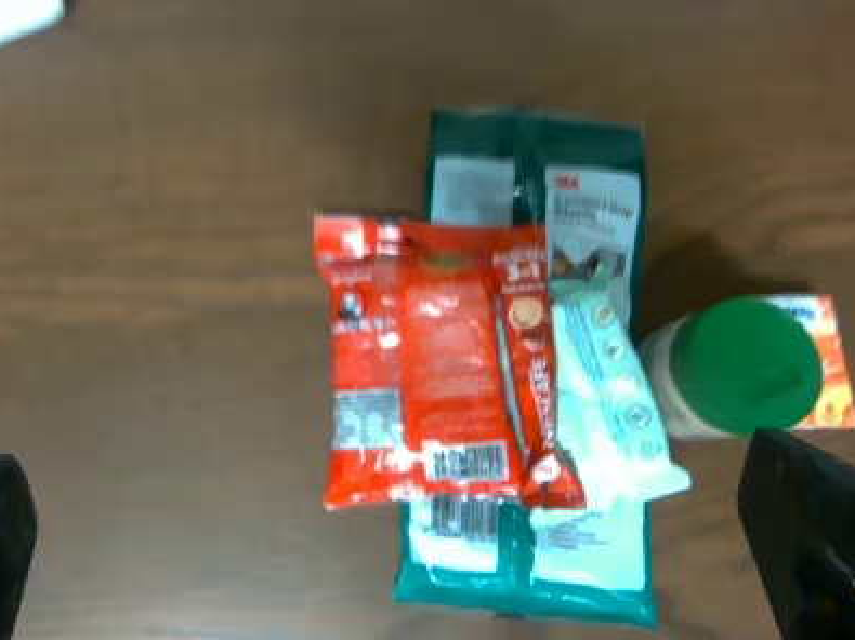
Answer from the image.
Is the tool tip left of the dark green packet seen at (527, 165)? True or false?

true

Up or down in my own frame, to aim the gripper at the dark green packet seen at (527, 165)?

down

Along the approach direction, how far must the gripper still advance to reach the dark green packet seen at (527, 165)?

around 36 cm

